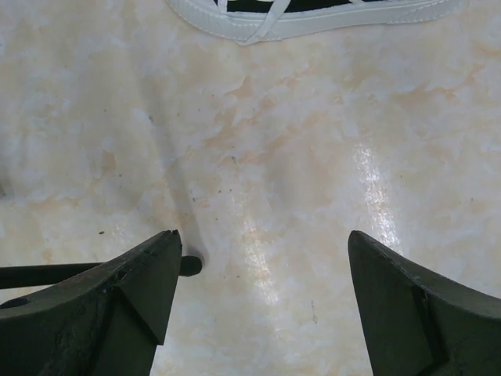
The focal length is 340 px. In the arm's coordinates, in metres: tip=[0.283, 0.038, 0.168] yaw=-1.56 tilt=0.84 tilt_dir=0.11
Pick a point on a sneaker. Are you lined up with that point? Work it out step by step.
Sneaker: pixel (248, 21)
Where the gripper would land if lowered straight down: (282, 207)
Offset right in the image ≈ -0.025 m
Offset up in the image ≈ 0.147 m
Image right, in the arm's axes = (cos(yaw), sin(yaw)) = (cos(-1.56), sin(-1.56)) = (0.011, -1.000)
Image up, in the arm's axes = (-sin(yaw), cos(yaw)) = (1.000, 0.011)
Move = offset right × image right + offset up × image up = -0.025 × (0.011, -1.000) + 0.147 × (1.000, 0.011) = (0.147, 0.027) m
New position = tip + move = (0.283, 0.038) + (0.147, 0.027) = (0.430, 0.065) m
Length of the move = √(0.147² + 0.027²) = 0.149 m
Lined up (within 0.02 m)? 0.149 ≥ 0.02, so no
